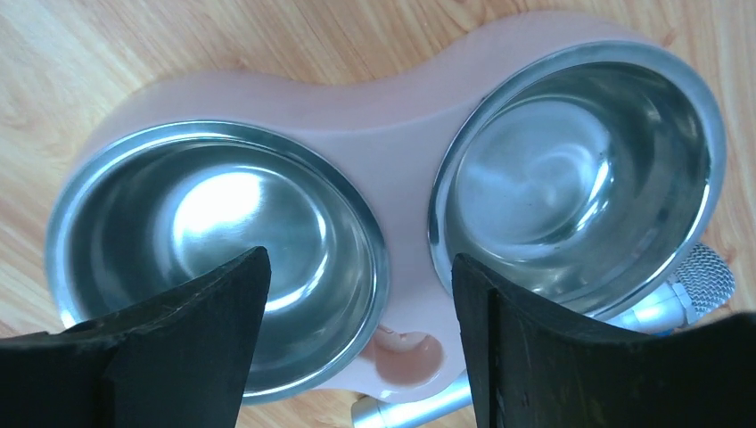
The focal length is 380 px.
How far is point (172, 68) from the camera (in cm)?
17.1
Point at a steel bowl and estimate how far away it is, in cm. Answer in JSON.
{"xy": [198, 191], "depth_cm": 18.5}
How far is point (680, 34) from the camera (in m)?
0.19
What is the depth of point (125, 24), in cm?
16.2
